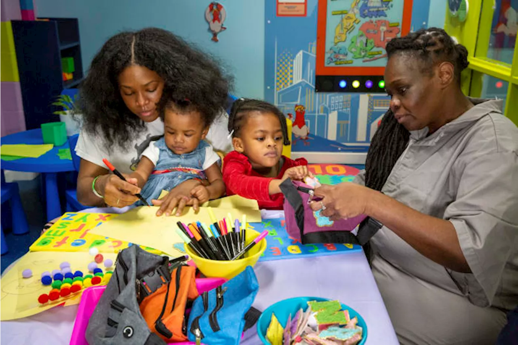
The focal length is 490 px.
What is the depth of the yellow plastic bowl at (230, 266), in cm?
102.4
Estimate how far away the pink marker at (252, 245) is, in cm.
109.4
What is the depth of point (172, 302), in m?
0.888
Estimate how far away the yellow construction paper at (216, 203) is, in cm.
155.4
